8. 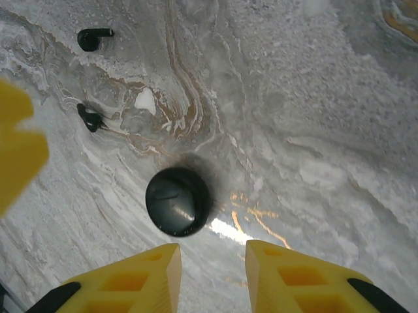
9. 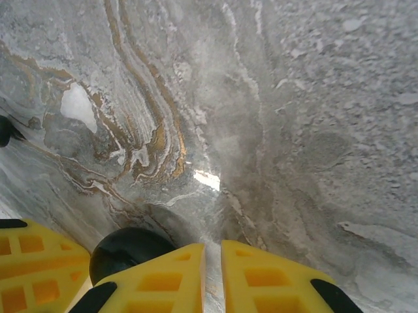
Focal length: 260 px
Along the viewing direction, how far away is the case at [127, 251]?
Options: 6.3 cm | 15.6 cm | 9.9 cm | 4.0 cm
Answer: 9.9 cm
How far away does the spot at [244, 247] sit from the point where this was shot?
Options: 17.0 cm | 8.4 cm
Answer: 8.4 cm
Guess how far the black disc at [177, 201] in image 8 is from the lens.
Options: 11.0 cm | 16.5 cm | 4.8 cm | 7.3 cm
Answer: 16.5 cm
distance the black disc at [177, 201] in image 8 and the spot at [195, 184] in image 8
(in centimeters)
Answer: 1.5 cm
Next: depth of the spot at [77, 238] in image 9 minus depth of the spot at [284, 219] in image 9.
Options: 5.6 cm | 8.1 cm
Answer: 5.6 cm
